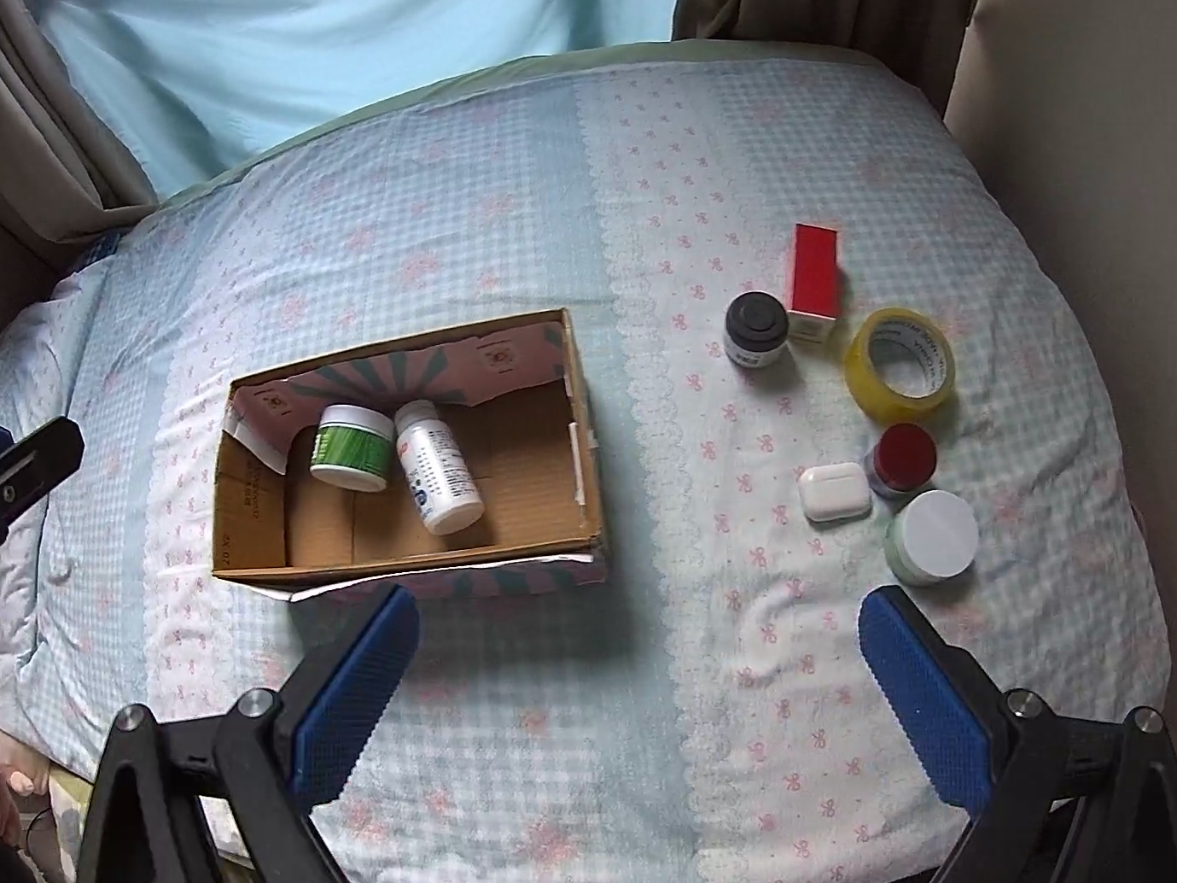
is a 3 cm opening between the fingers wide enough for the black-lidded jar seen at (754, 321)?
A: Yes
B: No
B: No
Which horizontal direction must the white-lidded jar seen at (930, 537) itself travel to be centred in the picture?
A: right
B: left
B: left
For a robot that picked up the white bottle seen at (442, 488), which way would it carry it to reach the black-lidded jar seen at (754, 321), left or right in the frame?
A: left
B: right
B: right
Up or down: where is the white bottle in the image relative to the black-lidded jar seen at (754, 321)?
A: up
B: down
B: down
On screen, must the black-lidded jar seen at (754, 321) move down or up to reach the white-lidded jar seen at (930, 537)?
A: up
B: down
B: down
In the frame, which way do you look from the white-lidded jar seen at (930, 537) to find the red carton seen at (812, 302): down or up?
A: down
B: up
B: up
